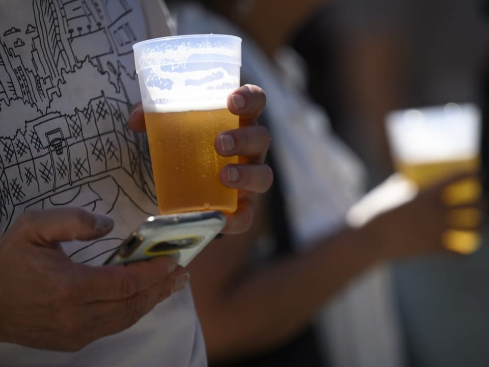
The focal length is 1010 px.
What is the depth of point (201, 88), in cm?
82.9
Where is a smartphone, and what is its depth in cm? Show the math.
Position in the image: (170, 237)
Opposite edges: (105, 261), (225, 221)
Span in pixels = √((225 − 105)² + (261 − 221)²) = 126 px
Physical span ≈ 9.5 cm
Depth = focal length × physical span / span in pixels = 1010 × 9.5 / 126 = 76.2 cm
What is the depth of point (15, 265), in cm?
74.7
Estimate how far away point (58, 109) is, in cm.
85.1
